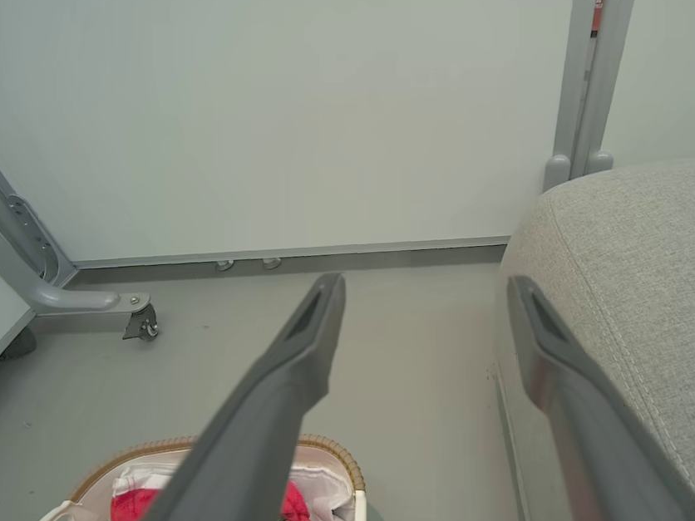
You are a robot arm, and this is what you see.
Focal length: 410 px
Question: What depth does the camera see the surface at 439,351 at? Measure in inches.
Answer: 26.2 inches.

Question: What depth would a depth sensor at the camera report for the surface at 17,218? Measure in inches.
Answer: The camera is 34.3 inches from the surface at 17,218.

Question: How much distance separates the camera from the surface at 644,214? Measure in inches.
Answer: Its depth is about 11.6 inches.

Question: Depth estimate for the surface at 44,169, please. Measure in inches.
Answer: The depth is 32.0 inches.

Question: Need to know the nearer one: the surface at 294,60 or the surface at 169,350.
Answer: Going with the surface at 294,60.

